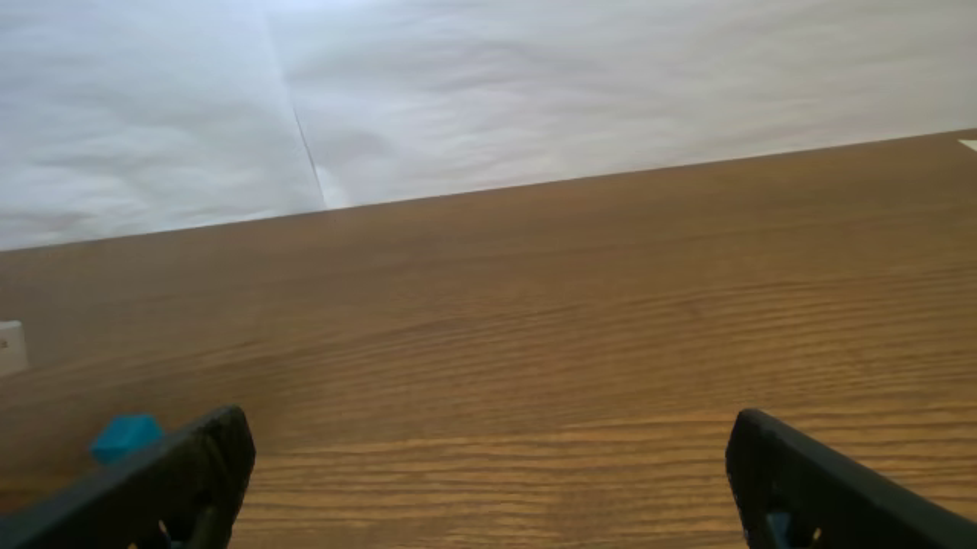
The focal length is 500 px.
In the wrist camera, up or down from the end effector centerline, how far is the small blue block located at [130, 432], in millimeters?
165 down
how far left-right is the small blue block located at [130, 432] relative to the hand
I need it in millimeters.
233 left
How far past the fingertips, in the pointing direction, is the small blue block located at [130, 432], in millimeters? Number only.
157
